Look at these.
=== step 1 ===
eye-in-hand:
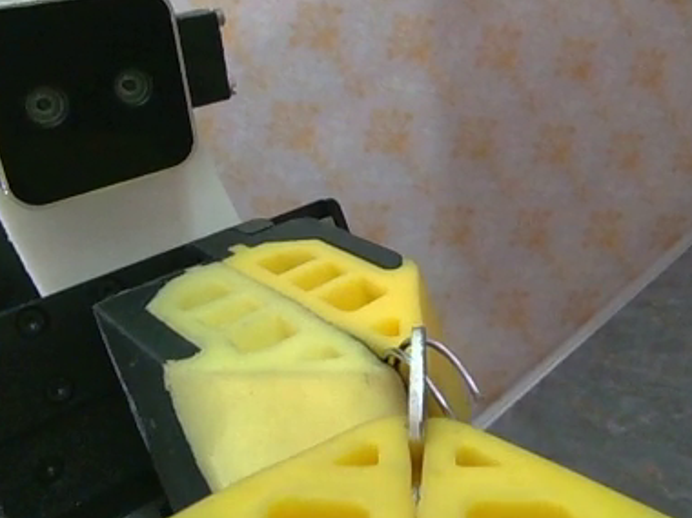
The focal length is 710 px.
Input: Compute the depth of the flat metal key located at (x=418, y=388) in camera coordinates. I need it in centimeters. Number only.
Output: 9.2
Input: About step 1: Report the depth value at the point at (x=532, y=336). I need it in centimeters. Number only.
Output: 80.7
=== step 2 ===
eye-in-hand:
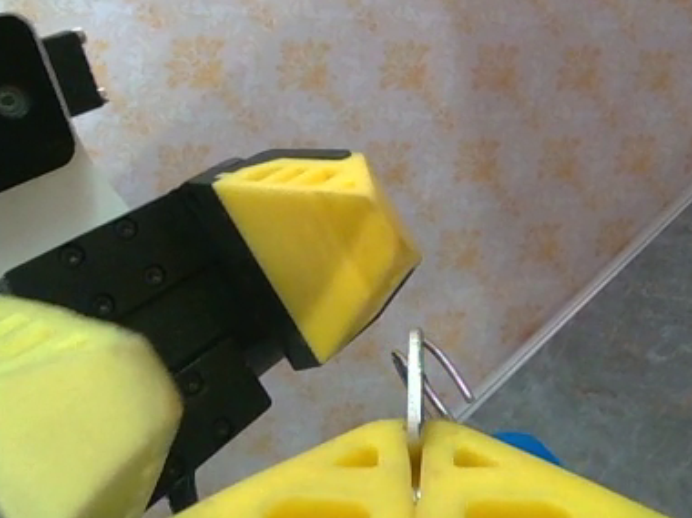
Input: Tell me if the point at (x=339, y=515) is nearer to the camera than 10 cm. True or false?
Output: True
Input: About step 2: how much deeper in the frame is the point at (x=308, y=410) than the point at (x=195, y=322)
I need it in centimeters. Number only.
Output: 55.1
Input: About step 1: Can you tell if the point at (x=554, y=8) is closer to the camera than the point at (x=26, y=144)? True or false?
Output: False
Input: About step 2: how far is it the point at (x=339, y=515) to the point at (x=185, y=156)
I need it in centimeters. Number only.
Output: 59.4
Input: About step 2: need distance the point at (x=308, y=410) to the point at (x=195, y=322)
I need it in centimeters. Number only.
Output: 56.7
